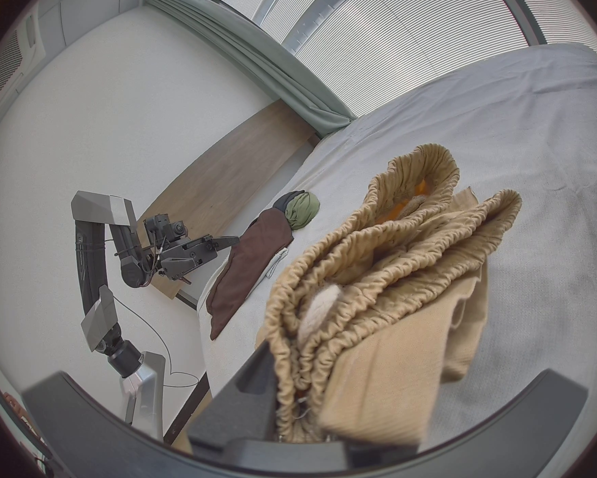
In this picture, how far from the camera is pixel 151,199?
Approximately 75.9 cm

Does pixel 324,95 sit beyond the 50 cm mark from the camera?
Yes

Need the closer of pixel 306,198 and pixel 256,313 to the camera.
Pixel 256,313

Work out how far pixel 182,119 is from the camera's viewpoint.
Approximately 83.6 cm

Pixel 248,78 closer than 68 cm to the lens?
No

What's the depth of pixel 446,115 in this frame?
Approximately 29.3 cm

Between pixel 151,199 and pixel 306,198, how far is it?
Approximately 84.7 cm

